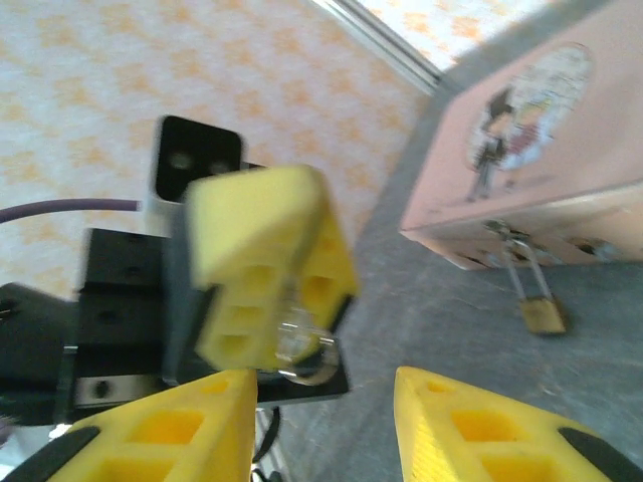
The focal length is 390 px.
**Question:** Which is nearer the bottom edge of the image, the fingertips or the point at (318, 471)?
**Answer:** the point at (318, 471)

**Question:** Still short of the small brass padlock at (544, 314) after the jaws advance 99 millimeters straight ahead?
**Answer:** yes

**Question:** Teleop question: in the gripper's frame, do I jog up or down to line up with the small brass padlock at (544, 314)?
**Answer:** down

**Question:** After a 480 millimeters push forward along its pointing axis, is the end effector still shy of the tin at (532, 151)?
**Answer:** no

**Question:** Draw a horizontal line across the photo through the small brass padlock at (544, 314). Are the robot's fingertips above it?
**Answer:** no

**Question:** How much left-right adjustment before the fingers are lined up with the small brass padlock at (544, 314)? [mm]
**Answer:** right by 161 millimeters

